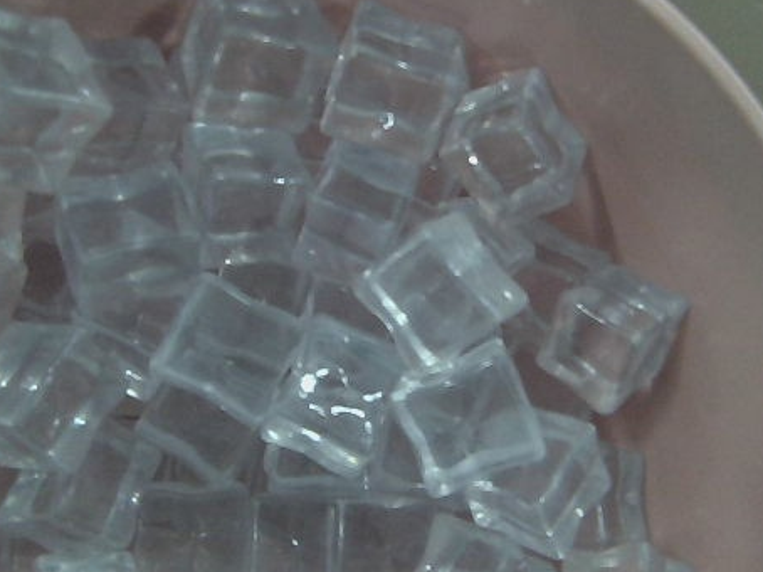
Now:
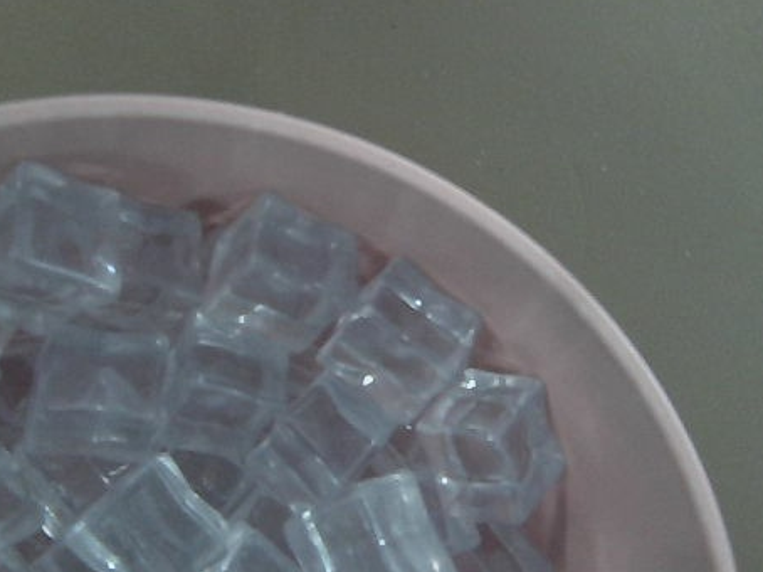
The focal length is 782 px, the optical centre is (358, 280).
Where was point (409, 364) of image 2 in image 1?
[409, 103]
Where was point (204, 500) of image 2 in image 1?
[269, 305]
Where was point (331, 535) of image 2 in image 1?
[397, 289]
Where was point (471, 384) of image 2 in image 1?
[471, 106]
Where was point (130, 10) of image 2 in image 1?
out of view
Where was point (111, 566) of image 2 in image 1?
[208, 389]
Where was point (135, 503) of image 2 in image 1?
[206, 328]
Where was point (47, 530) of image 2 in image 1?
[133, 393]
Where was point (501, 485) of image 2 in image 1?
[537, 182]
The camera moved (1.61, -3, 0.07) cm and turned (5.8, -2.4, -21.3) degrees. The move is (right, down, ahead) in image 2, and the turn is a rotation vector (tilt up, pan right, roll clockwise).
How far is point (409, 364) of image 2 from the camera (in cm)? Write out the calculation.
Match in image 1: (409, 103)
Lens distortion: small
With the camera's turn undone = (409, 103) rotated by (-5.8, 2.4, 21.3) degrees = (486, 218)
Disparity in y = 218 - 364 = -146 px
Pixels from centre = 218 - 280 = -62 px
Depth = (focal length * move down - pixels from centre * move ahead) / disparity = (782 * (-3) - (-62) * 0.07) / (-146) = (-2346 - (-4.34)) / (-146) = -2341.66 / (-146) = 16.0 cm
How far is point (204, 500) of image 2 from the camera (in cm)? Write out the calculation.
Match in image 1: (269, 305)
Lens distortion: small
With the camera's turn undone = (269, 305) rotated by (-5.8, 2.4, 21.3) degrees = (283, 354)
Disparity in y = 354 - 500 = -146 px
Pixels from centre = 354 - 280 = 74 px
Depth = (focal length * move down - pixels from centre * move ahead) / disparity = (782 * (-3) - 74 * 0.07) / (-146) = (-2346 - 5.18) / (-146) = -2351.18 / (-146) = 16.1 cm
